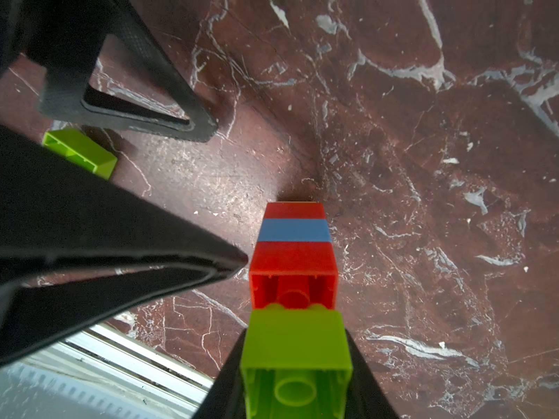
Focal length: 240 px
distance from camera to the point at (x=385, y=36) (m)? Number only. 0.134
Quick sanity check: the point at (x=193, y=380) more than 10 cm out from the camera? yes
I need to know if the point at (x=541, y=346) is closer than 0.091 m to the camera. no
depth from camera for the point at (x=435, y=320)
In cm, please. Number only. 21.9
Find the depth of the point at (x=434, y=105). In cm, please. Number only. 14.7
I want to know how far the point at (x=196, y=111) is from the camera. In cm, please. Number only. 13.4
